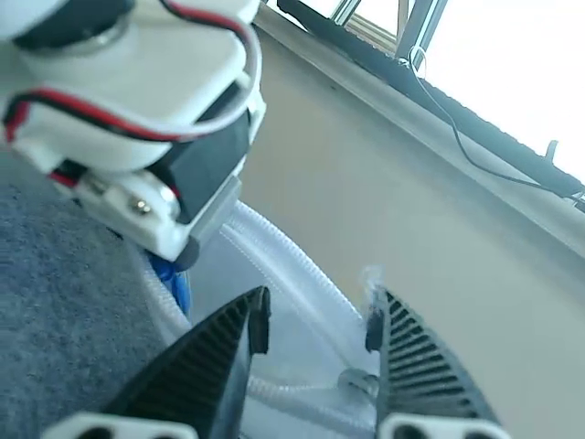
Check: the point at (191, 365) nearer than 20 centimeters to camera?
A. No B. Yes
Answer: B. Yes
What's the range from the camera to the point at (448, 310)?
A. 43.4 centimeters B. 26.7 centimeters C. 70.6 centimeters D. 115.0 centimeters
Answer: A. 43.4 centimeters
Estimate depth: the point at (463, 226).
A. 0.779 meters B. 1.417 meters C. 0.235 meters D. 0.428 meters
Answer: D. 0.428 meters
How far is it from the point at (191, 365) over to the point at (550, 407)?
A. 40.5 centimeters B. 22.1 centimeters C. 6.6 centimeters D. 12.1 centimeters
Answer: A. 40.5 centimeters
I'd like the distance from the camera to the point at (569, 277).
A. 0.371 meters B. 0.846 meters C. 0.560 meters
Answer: A. 0.371 meters
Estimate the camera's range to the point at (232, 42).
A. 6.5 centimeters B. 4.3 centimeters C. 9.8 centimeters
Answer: C. 9.8 centimeters
